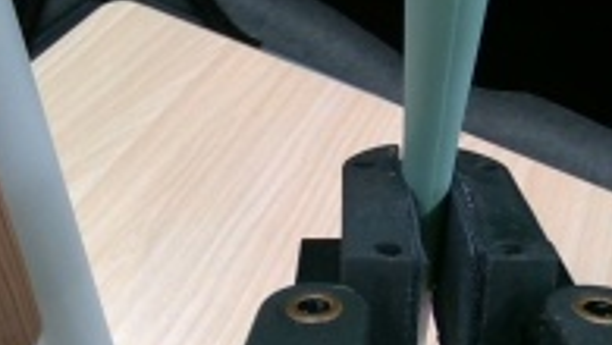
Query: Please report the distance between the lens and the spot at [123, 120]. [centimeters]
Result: Estimated at 56.1cm.
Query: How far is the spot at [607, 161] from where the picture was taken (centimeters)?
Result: 138.2cm or so.
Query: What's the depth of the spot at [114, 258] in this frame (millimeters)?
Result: I'd say 475mm.
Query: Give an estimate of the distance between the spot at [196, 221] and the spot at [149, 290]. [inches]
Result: Roughly 2.5in in a straight line.
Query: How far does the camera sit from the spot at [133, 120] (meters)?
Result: Close to 0.562m.
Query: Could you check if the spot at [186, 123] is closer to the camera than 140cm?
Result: yes
